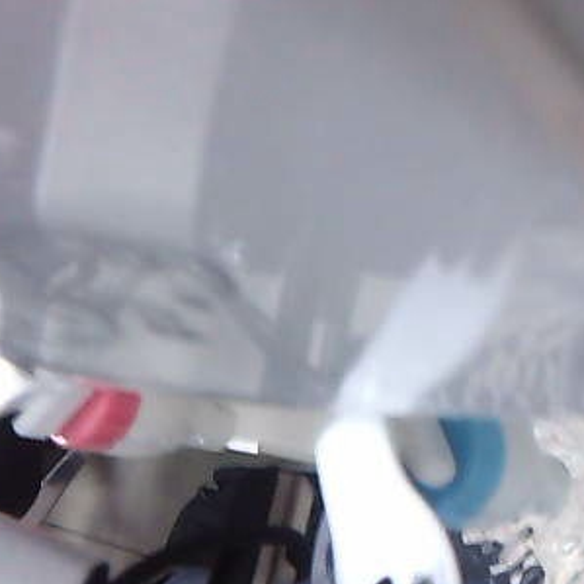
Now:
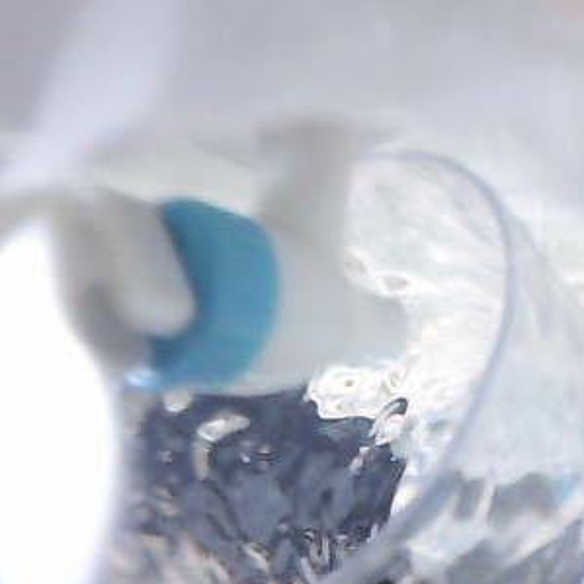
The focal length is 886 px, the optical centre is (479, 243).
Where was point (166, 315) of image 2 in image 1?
[439, 476]
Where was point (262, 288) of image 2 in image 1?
[495, 458]
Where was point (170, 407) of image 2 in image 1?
hidden
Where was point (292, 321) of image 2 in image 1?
[508, 482]
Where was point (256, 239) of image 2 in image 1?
[492, 420]
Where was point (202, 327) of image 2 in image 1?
[457, 485]
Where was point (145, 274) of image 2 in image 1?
[431, 447]
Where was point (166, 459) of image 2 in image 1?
hidden
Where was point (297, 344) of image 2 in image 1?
[507, 499]
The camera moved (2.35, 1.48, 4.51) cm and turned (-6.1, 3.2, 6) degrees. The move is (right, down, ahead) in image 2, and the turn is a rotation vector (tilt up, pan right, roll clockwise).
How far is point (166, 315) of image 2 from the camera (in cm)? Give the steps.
Match in image 1: (439, 476)
Lens distortion: small
Corrected for the turn = (439, 476) rotated by (6.1, -3.2, -6) degrees = (410, 384)
Disparity in x = 410 - 166 = 244 px
Pixels from centre = 410 - 479 = -69 px
Depth = (focal length · move right - pixels from centre · move ahead) / disparity = (886 · 2.35 - (-69) · 4.51) / 244 = (2082.1 - (-311.19)) / 244 = 2393.29 / 244 = 9.8 cm
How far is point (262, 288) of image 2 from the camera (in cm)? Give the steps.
Match in image 1: (495, 458)
Lens distortion: small
Corrected for the turn = (495, 458) rotated by (6.1, -3.2, -6) degrees = (463, 360)
Disparity in x = 463 - 262 = 201 px
Pixels from centre = 463 - 479 = -16 px
Depth = (focal length · move right - pixels from centre · move ahead) / disparity = (886 · 2.35 - (-16) · 4.51) / 201 = (2082.1 - (-72.16)) / 201 = 2154.26 / 201 = 10.7 cm
